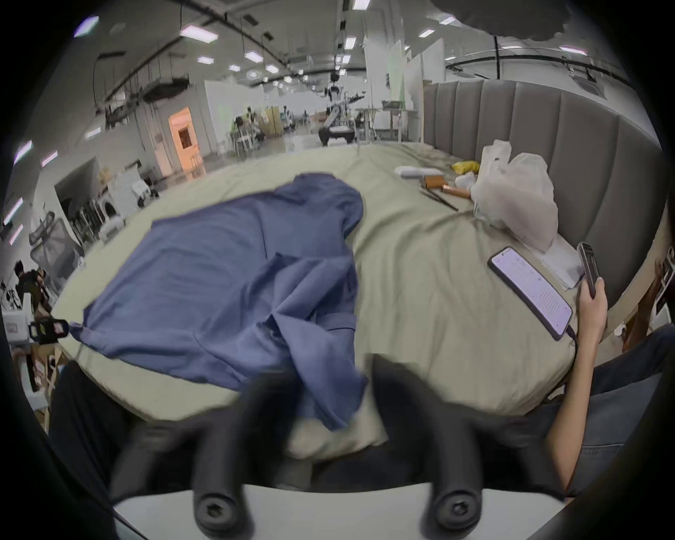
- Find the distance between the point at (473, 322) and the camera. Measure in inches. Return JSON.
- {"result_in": 7.3}
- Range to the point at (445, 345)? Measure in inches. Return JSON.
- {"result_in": 6.9}
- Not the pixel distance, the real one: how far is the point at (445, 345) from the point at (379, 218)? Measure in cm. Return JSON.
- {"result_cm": 24.0}
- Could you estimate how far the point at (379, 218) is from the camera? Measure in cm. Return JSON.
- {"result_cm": 34.2}
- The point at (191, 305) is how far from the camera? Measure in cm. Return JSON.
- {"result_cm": 23.4}
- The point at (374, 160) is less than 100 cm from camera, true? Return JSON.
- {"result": true}
